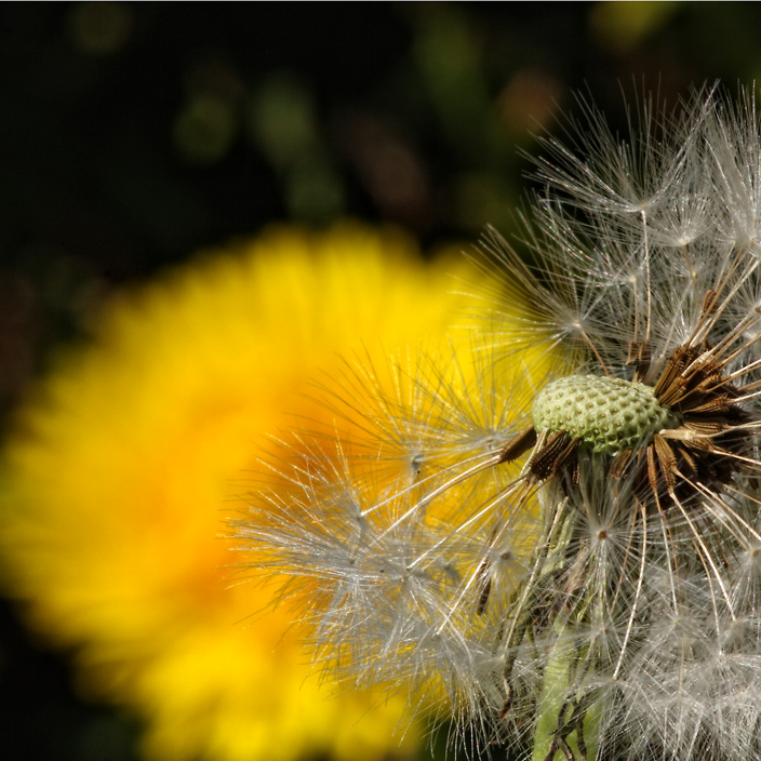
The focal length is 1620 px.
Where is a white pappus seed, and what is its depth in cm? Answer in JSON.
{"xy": [678, 463], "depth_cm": 8.6}
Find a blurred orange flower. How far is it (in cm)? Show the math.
Pixel: (177, 476)
Endpoints: (146, 760), (267, 235)
Size in the image = sqrt((267 - 146)**2 + (760 - 235)**2) = 539 px
Actual size ~ 4.7 cm
Distance = focal length * actual size / size in the image = 1620 * 4.7 / 539 = 14.1 cm
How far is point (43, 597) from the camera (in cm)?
14.1
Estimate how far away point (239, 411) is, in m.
0.143
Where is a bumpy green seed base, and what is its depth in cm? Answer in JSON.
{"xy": [602, 412], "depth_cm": 8.2}
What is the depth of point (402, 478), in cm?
9.5
